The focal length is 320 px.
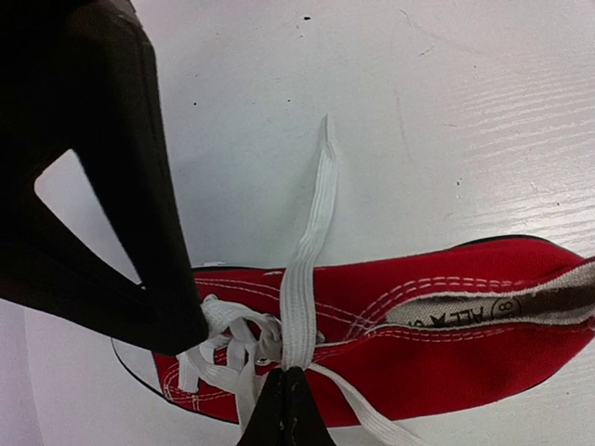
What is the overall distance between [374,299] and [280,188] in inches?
4.18

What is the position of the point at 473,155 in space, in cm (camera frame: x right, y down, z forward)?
(8.9, -3.0, 13.4)

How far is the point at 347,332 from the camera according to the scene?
0.296 feet

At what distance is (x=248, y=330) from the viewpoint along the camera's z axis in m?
0.112

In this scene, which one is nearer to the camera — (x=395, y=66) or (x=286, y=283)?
(x=286, y=283)

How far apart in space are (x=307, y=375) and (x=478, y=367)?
0.220ft

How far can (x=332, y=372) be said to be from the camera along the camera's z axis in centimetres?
11.6

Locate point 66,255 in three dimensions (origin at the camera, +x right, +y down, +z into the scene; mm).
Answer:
(-55, 9, 65)

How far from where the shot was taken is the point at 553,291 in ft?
0.204

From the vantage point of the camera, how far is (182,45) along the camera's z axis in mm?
249

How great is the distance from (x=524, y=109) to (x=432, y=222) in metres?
0.079

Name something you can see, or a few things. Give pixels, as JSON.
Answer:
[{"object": "laces", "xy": [311, 232]}]

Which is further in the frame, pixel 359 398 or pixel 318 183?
pixel 318 183

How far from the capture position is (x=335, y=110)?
0.561 ft

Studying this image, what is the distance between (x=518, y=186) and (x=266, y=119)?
0.148m

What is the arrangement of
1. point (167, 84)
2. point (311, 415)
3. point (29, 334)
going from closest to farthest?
point (311, 415) < point (167, 84) < point (29, 334)

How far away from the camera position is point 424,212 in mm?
141

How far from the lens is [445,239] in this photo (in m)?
0.135
